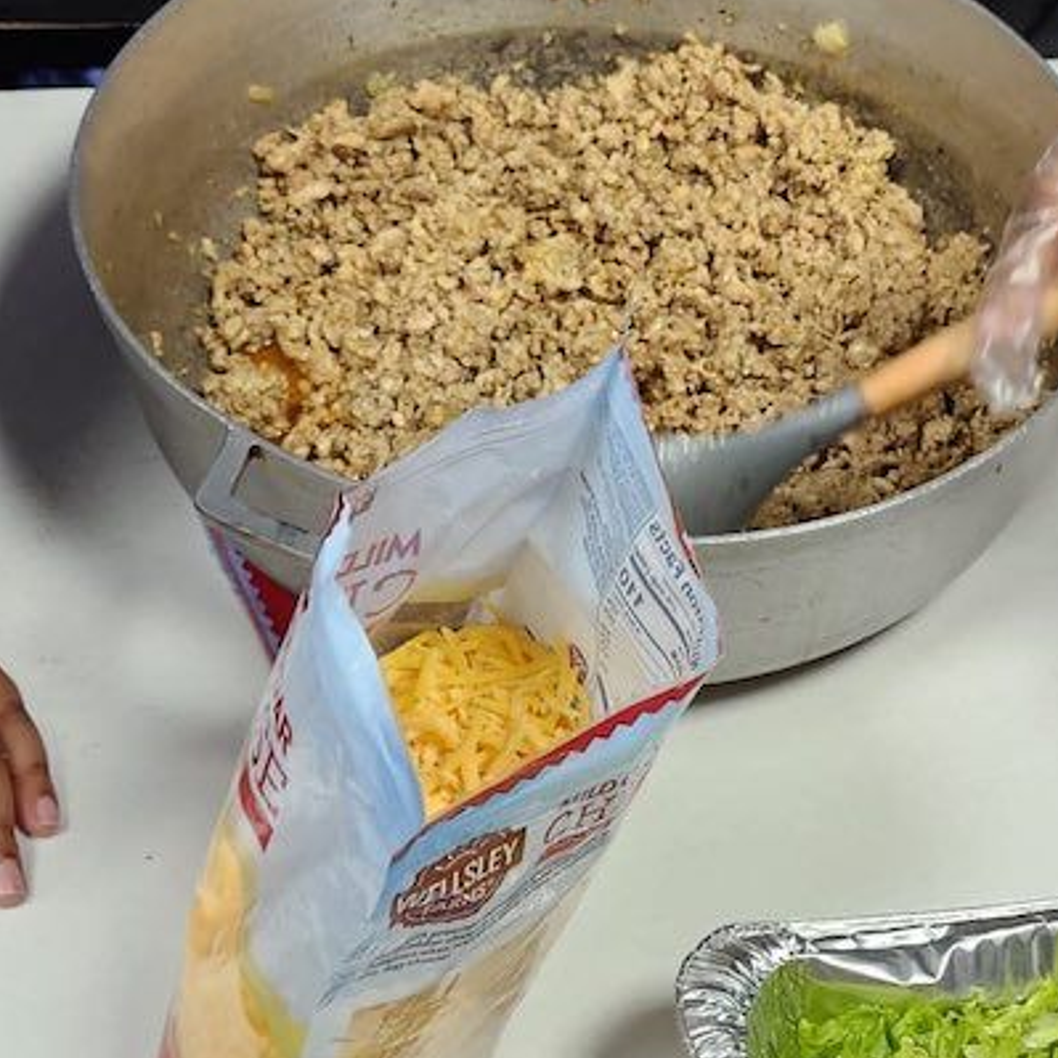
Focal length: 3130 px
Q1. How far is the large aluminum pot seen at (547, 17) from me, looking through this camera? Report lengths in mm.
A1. Close to 1413 mm.

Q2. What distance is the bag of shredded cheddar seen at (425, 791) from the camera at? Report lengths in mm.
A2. About 972 mm from the camera.

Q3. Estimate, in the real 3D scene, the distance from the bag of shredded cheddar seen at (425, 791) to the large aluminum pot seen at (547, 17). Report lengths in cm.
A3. The distance is about 54.3 cm.

